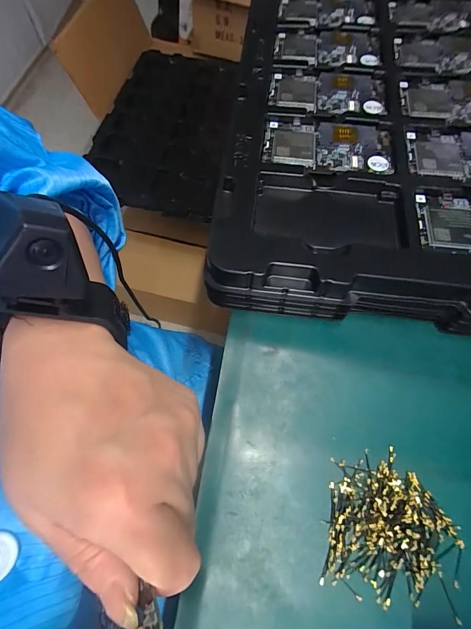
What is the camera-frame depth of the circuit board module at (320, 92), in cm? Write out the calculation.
Edges: (269, 93), (384, 95)
Actual size across the view ≈ 12.9 cm
Size in the image = √((384 - 269)² + (95 - 93)²) = 115 px
Focal length ≈ 320 px
Distance from the camera = focal length × actual size / size in the image = 320 × 12.9 / 115 = 35.9 cm
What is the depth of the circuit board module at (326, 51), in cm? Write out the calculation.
Edges: (274, 49), (379, 49)
Actual size across the view ≈ 12.8 cm
Size in the image = 379 - 274 = 105 px
Distance from the camera = focal length × actual size / size in the image = 320 × 12.8 / 105 = 39.0 cm
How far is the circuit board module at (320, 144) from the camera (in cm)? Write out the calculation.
Edges: (263, 143), (391, 150)
Actual size across the view ≈ 12.9 cm
Size in the image = √((391 - 263)² + (150 - 143)²) = 128 px
Distance from the camera = focal length × actual size / size in the image = 320 × 12.9 / 128 = 32.2 cm
